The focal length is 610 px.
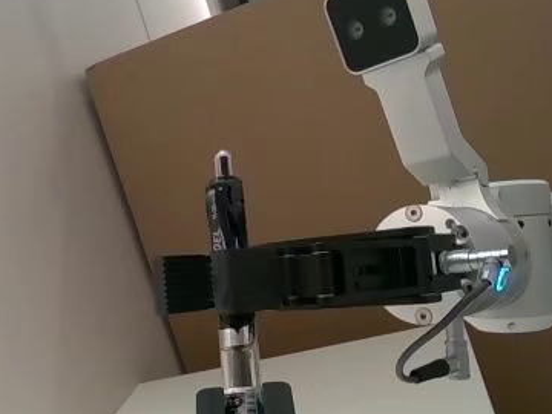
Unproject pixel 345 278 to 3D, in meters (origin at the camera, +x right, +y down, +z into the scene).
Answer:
(0.022, 0.023, 0.201)

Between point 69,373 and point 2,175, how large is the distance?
0.910 feet

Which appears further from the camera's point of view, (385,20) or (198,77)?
(198,77)

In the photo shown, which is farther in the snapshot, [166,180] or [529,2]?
[166,180]

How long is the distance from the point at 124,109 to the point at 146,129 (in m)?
0.052

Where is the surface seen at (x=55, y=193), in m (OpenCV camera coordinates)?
(-0.326, -0.019, 0.868)

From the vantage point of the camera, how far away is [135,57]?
100.0 cm

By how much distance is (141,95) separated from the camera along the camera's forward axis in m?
1.008

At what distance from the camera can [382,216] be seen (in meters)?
0.949

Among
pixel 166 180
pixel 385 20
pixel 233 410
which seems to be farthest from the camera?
pixel 166 180

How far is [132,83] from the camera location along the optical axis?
100.9 centimetres

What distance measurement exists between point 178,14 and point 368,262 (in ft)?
5.444

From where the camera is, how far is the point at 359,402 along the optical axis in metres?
0.757

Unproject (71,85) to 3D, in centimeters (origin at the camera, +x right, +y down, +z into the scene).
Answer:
(-35.1, -20.9, 100.6)

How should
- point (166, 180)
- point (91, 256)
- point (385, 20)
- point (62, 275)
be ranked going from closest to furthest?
point (385, 20), point (62, 275), point (91, 256), point (166, 180)

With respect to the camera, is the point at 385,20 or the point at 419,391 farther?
the point at 419,391

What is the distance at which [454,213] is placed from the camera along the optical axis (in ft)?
1.009

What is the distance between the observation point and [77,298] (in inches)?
33.44

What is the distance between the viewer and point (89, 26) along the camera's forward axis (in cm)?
113.7

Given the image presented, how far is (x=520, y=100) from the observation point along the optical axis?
0.878 m

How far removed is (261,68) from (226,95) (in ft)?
0.238

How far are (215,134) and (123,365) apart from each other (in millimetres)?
397

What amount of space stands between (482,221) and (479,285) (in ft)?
0.146
